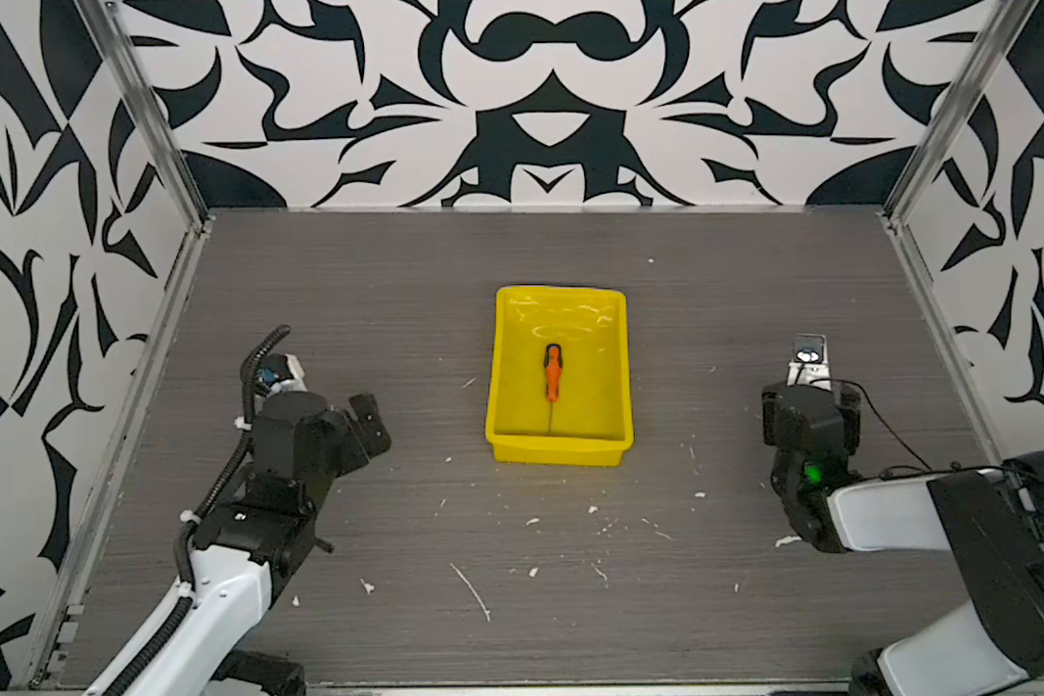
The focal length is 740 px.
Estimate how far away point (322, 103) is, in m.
1.13
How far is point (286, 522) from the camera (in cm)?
61.4
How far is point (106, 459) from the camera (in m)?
1.01
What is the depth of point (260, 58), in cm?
105.7
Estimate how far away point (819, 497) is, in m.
0.70
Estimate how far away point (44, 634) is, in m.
0.86
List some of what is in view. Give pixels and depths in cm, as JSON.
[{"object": "orange black screwdriver", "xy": [554, 356], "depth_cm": 102.6}, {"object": "yellow plastic bin", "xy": [588, 422], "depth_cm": 99.1}]
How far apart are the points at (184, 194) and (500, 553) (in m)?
0.78
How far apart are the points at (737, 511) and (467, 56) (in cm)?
71.7
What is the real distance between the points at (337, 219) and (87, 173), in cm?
37.8
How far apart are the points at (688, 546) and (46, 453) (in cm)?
78.3
